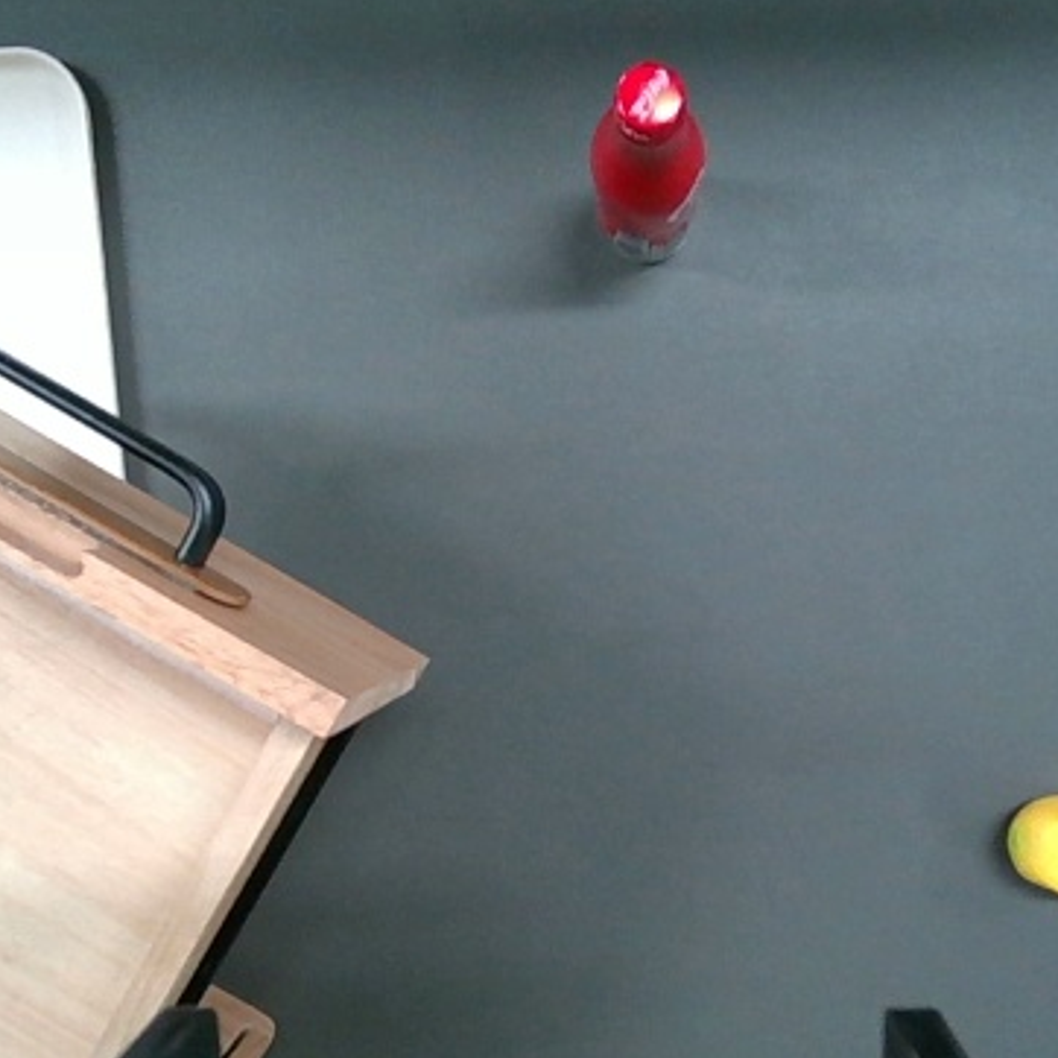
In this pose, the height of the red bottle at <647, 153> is 19 cm.
